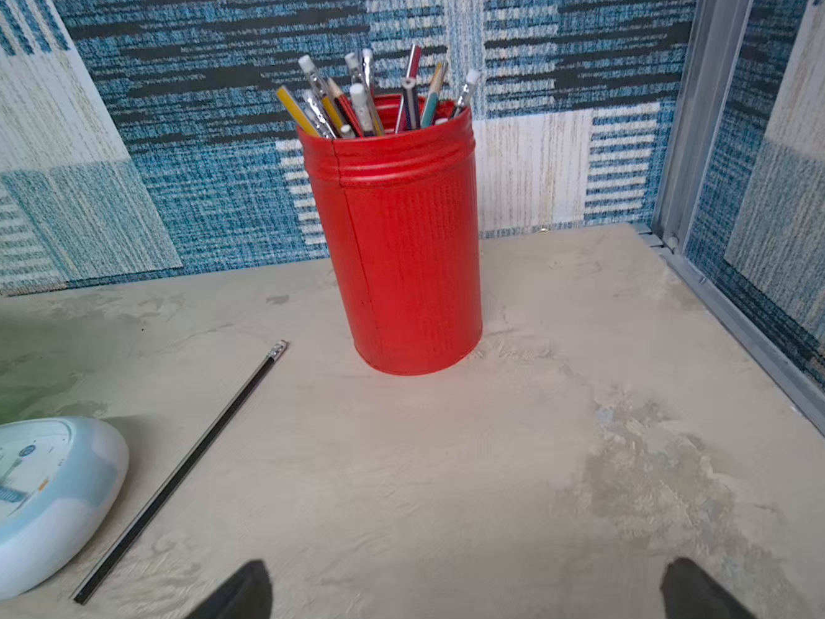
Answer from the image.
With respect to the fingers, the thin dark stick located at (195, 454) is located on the left.
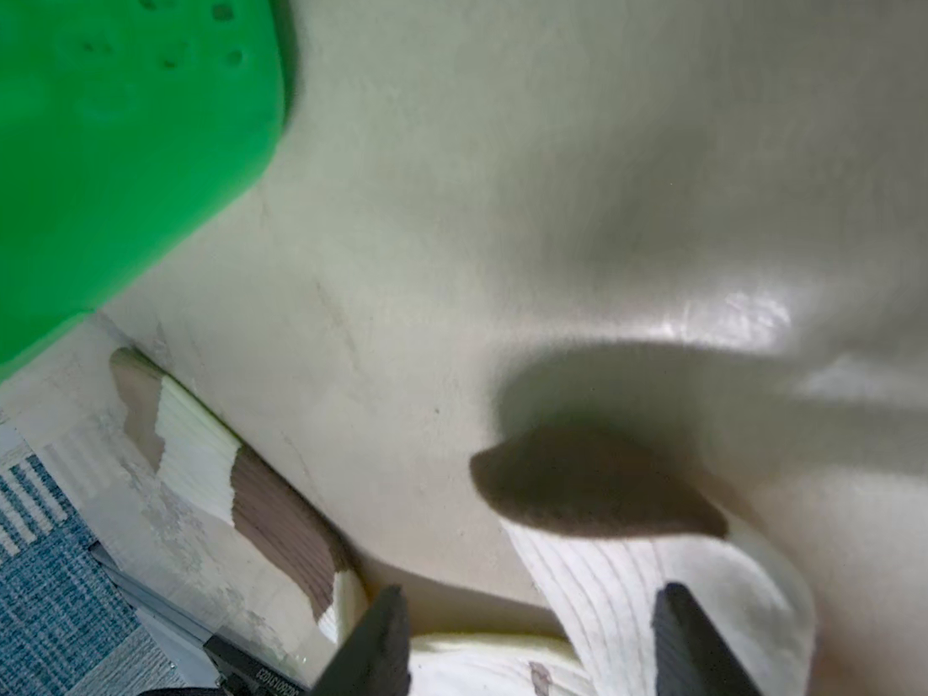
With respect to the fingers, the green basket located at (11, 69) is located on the left.
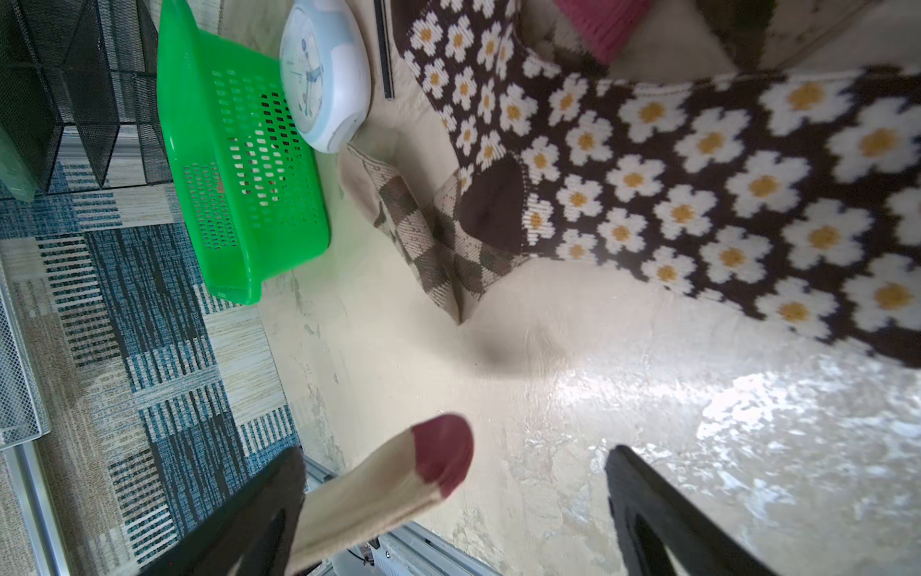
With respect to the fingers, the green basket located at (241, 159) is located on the left.
